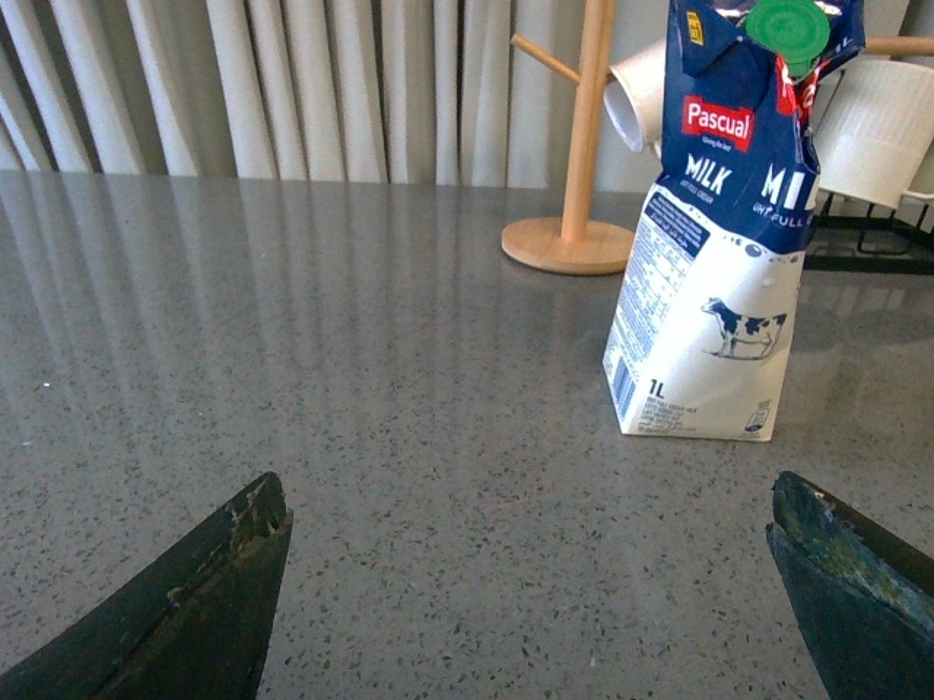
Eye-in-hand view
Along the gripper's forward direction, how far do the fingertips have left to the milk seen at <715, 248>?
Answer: 14.7 cm.
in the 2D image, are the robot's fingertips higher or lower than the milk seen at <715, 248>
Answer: Lower.
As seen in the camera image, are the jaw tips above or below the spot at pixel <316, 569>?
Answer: Above.
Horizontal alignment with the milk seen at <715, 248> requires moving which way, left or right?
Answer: Right.
